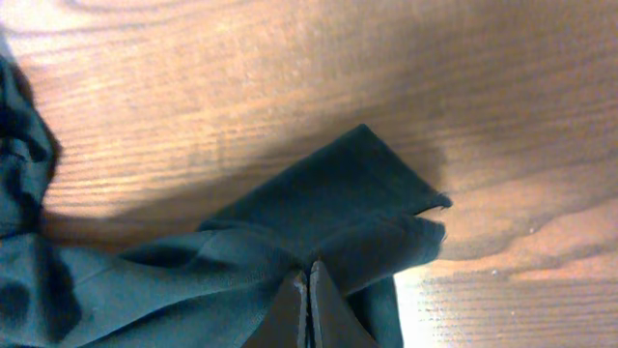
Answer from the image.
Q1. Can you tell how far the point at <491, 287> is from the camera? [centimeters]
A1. Around 17.5 centimeters.

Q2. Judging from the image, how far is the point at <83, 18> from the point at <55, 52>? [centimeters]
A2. Around 3.7 centimeters.

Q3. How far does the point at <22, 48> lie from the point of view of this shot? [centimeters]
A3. Around 25.7 centimeters.

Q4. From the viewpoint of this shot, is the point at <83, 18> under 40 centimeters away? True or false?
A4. True.

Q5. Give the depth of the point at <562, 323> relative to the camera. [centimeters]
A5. Around 16.7 centimeters.

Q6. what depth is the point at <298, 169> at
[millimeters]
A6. Around 198 millimeters.

